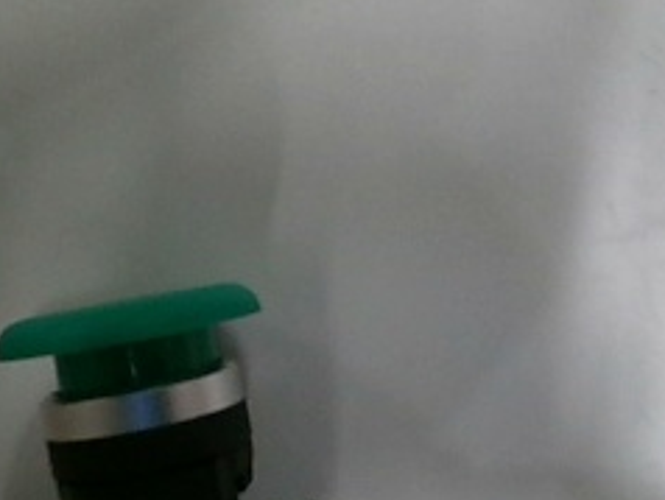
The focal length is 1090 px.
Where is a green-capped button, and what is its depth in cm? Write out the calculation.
Pixel: (152, 342)
Edges: (122, 303), (138, 388)
Size in the image = sqrt((138 - 122)^2 + (388 - 303)^2) = 86 px
Actual size: about 1.2 cm
Distance from the camera = focal length * actual size / size in the image = 1090 * 1.2 / 86 = 15.2 cm
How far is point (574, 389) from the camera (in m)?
0.17
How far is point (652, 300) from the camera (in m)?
0.17
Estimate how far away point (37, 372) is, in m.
0.18
